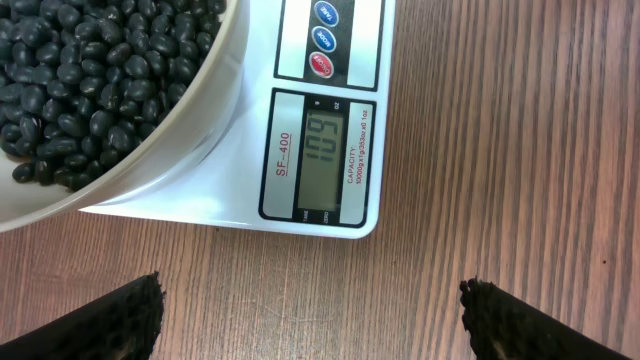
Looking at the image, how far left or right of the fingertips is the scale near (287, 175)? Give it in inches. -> 0.6 inches to the left.
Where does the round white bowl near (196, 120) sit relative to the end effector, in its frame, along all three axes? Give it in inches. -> 1.4 inches to the left, then 1.8 inches up, then 1.0 inches forward.
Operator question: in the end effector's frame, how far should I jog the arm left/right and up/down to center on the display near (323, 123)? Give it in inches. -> 0.1 inches to the right, then 1.0 inches up.
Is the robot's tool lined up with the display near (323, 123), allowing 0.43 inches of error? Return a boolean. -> False
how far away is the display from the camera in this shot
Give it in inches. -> 6.6 inches.
